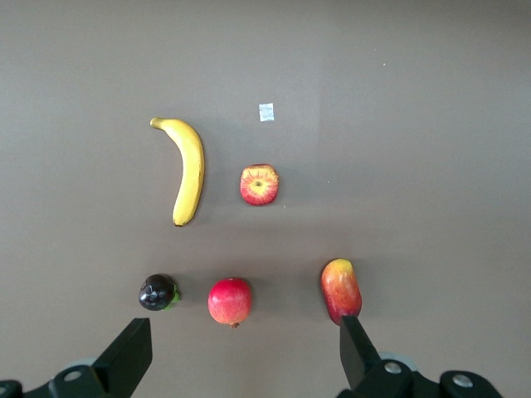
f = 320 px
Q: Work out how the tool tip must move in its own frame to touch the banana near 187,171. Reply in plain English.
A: Head 12 cm left, 8 cm up and 38 cm forward.
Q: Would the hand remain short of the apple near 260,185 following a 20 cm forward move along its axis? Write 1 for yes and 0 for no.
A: 1
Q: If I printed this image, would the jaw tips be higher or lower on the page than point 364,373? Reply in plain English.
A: In the image, the jaw tips appear higher than point 364,373.
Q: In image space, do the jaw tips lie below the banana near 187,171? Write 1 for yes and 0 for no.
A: 1.
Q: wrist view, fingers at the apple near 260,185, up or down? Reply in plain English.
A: I'd say up.
